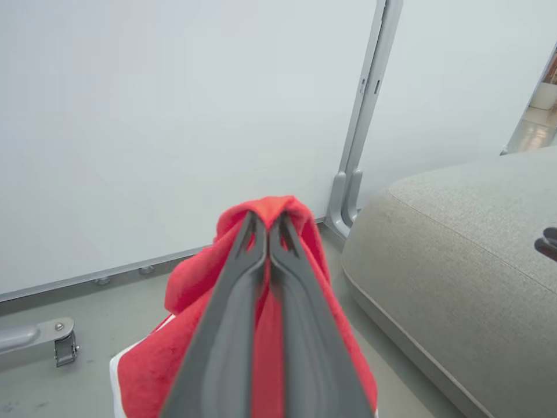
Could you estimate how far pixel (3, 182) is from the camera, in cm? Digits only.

42.9

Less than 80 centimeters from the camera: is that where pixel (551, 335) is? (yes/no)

yes

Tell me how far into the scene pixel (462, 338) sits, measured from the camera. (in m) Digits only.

0.452

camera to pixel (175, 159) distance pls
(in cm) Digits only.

57.1

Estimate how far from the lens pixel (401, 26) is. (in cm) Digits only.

69.2

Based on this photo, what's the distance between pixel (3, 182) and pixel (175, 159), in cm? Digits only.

29.2

